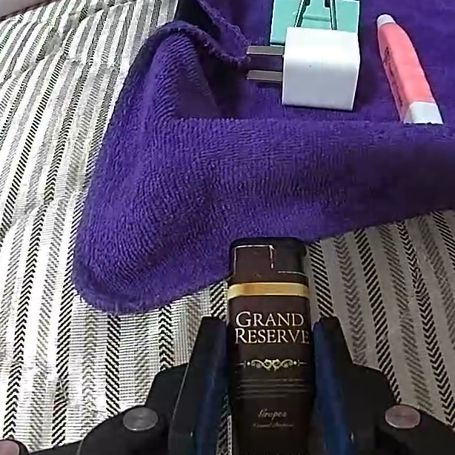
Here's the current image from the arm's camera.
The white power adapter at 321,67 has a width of 3 centimeters.
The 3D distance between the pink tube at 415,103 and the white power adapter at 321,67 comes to 4 centimeters.
